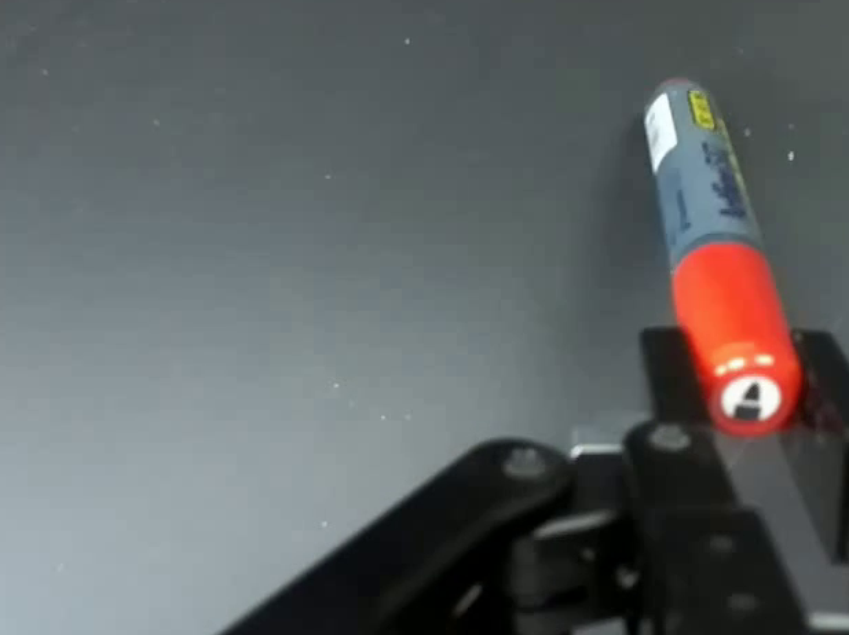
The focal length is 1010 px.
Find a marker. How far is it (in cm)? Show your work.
Pixel: (724, 282)
Opposite edges: (672, 270), (760, 244)
Size in pixels = sqrt((760 - 672)**2 + (270 - 244)**2) = 92 px
Real size ~ 1.7 cm
Distance = focal length * real size / size in pixels = 1010 * 1.7 / 92 = 18.7 cm
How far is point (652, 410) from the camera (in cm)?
14.3
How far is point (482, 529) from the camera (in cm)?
10.8
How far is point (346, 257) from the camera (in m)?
0.261
